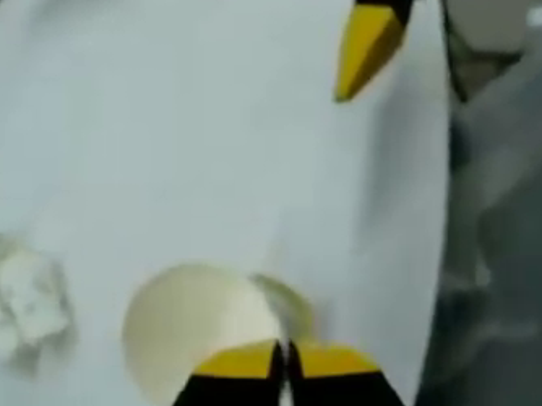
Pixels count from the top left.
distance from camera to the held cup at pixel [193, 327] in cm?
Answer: around 11.8 centimetres
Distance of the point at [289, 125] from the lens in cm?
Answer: around 31.0 centimetres
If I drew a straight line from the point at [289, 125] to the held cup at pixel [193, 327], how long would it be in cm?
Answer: around 22.8 centimetres
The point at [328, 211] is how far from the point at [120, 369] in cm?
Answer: around 23.9 centimetres
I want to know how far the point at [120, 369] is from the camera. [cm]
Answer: around 27.5 centimetres
